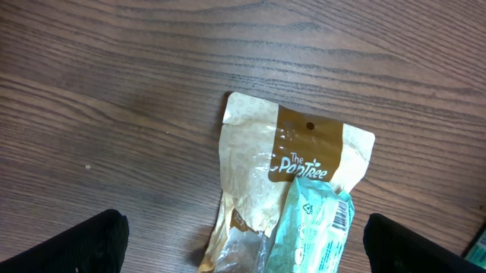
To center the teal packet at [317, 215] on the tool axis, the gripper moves 61 mm to the right and 73 mm down.
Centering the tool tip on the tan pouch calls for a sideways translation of 32 mm to the right.
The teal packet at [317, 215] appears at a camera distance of 200 mm.
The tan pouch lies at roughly 201 mm from the camera.
